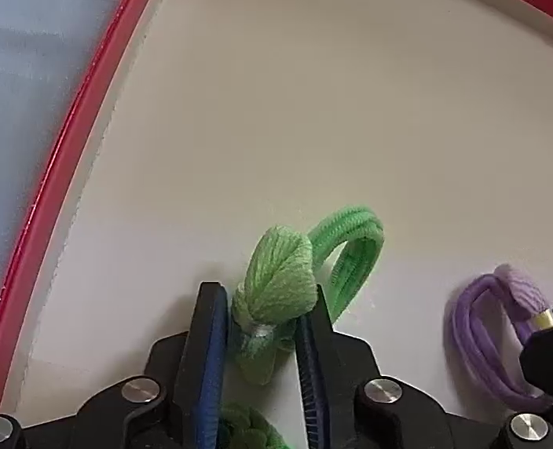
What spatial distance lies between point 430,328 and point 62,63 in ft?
0.474

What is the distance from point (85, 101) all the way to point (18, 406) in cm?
8.2

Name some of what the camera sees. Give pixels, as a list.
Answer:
- light green hair tie (274,280)
- purple hair tie (486,335)

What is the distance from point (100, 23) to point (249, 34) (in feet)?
0.169

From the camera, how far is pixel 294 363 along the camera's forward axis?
133 millimetres

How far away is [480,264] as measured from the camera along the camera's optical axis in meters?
0.159

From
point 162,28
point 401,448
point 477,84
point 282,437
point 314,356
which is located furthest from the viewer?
point 477,84

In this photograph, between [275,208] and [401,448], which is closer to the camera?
[401,448]

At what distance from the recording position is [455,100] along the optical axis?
0.575 feet

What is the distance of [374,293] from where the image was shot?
146 millimetres

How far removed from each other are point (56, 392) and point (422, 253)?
0.118 meters

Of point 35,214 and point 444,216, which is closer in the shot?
point 35,214

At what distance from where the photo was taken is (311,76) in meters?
0.160

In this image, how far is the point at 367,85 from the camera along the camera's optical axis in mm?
166

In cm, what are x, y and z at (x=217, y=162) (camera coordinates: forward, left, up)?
(14.3, 1.8, 1.9)

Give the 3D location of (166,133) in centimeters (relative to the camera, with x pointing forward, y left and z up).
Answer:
(14.1, 3.3, 2.7)

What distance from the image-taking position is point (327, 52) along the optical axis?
0.541ft

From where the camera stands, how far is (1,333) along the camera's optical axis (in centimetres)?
9.4
